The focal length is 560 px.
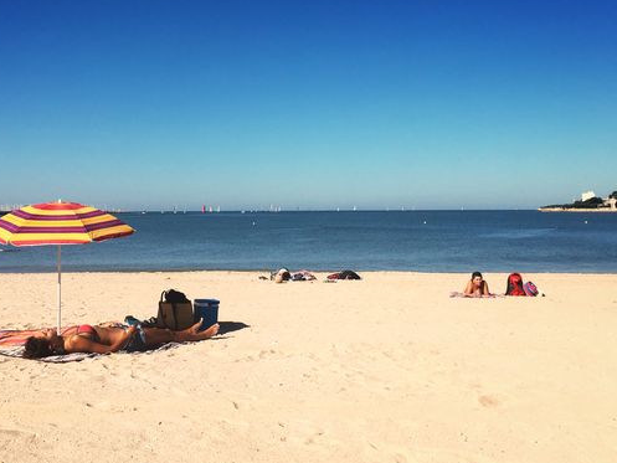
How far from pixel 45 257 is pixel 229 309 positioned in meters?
26.5

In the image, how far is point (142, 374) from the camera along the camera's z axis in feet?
22.4

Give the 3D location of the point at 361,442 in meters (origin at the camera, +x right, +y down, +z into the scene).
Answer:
(0.47, 1.86, 4.91)

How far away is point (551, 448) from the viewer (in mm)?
4890

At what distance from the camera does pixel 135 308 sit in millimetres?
12343

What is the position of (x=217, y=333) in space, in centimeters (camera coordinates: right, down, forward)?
(-156, 175, 951)

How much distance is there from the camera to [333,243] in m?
54.5

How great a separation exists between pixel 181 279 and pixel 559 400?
54.8 feet

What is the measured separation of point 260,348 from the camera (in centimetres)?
837

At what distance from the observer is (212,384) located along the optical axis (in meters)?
6.55

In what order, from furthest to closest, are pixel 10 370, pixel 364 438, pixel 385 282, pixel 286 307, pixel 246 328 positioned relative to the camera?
pixel 385 282
pixel 286 307
pixel 246 328
pixel 10 370
pixel 364 438

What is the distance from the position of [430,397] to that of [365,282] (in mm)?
12691

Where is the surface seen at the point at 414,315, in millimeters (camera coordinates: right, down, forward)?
(2147, 1723, 11374)

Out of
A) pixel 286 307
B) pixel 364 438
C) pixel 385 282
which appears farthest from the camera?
pixel 385 282

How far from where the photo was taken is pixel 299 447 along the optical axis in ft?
15.7

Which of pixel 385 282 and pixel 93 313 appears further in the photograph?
pixel 385 282

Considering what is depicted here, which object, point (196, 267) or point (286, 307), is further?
point (196, 267)

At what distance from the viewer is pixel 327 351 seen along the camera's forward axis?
814 centimetres

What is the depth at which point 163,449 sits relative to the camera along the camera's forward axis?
463cm

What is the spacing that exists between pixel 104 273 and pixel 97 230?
55.0 ft

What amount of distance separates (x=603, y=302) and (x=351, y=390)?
33.4ft

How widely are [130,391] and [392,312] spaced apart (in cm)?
682

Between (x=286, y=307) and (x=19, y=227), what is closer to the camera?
(x=19, y=227)
